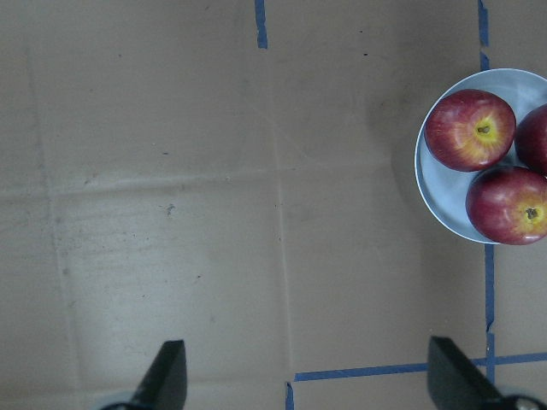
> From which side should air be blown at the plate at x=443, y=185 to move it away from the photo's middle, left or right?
Left.
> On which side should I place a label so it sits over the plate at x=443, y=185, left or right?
Right.
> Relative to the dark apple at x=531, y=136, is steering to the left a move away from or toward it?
Away from.
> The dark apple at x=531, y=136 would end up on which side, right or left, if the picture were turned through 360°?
Right.
